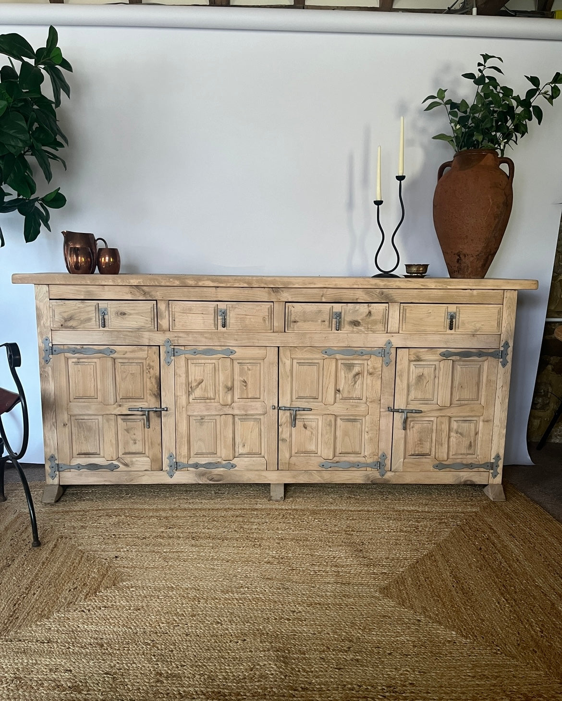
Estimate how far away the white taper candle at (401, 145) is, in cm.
191.9
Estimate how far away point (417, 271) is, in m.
1.944
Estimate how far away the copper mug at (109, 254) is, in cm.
193.8
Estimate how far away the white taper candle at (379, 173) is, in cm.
199.5
